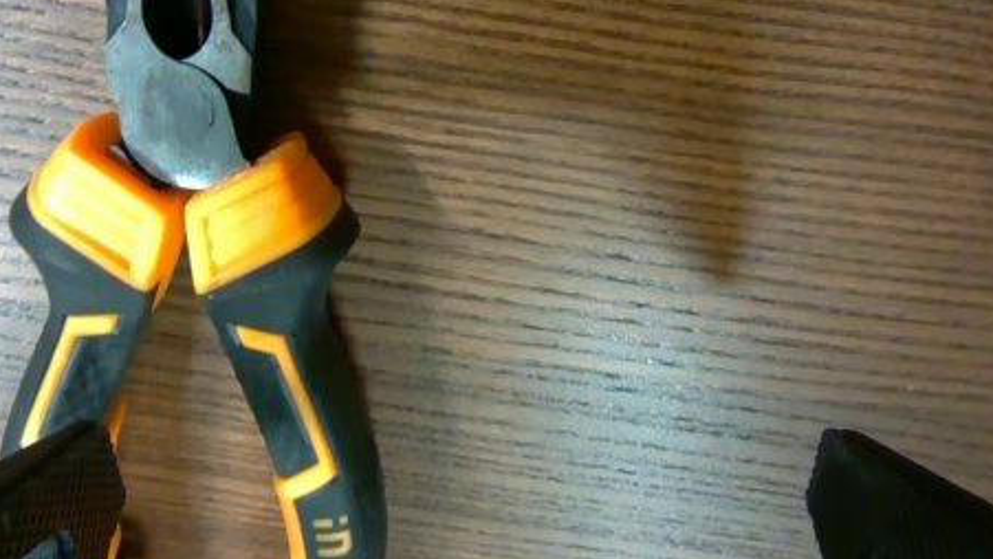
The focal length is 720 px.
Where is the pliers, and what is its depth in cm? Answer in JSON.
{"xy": [148, 190], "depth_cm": 9.0}
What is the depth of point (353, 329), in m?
0.118
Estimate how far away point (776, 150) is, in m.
0.106
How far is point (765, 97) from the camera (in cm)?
10.2
